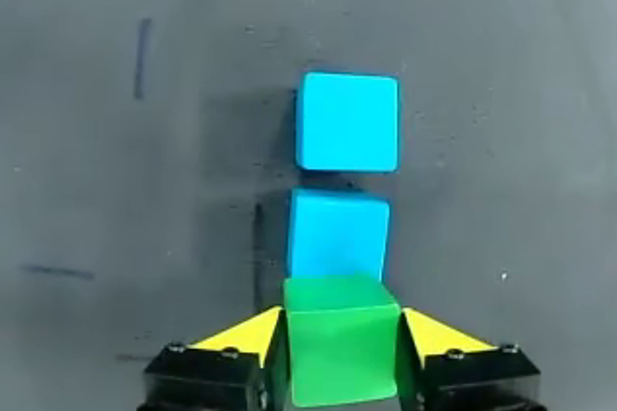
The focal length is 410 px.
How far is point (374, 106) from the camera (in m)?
0.129
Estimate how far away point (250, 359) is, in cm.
7.7
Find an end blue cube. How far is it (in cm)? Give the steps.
Position in the image: (347, 112)
Endpoints: (299, 121), (398, 124)
Size in pixels = sqrt((398 - 299)^2 + (124 - 121)^2) = 99 px
Physical size ≈ 3.1 cm
Depth = focal length * physical size / size in pixels = 410 * 3.1 / 99 = 12.8 cm
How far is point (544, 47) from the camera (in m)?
0.175
